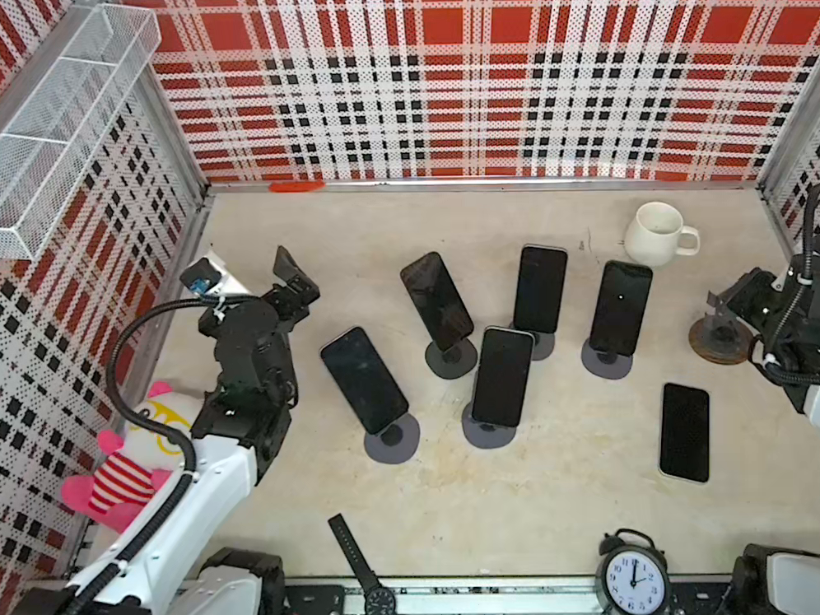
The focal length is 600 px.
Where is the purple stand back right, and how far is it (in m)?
(603, 364), 0.973 m
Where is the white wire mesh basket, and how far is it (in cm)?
(10, 202), 69.5 cm
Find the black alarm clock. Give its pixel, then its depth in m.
(631, 578), 0.756 m
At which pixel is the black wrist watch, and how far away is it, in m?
(380, 603), 0.758 m
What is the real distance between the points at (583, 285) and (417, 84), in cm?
48.2
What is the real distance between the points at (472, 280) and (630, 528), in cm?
46.8
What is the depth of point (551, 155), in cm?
125.4
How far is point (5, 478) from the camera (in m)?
0.749
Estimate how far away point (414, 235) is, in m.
1.151
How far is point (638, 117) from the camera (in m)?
1.173
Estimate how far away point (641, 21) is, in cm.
100.9
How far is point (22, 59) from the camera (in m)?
0.786
